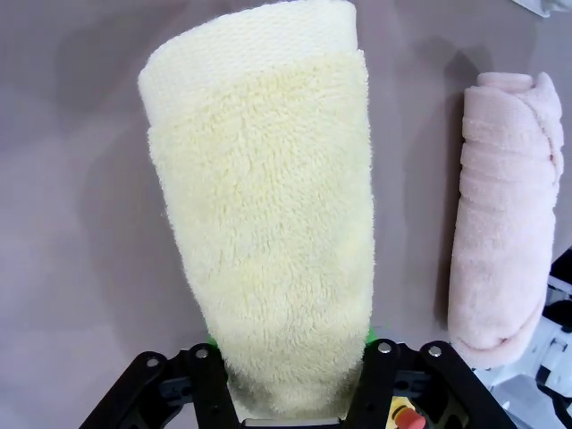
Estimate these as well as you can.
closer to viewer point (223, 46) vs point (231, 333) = point (223, 46)
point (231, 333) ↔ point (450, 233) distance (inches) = 7
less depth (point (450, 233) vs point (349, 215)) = point (349, 215)
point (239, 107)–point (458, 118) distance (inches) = 8
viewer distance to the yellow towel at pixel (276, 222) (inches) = 3
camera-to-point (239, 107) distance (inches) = 3
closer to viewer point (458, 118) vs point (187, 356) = point (187, 356)
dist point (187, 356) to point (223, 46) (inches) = 4
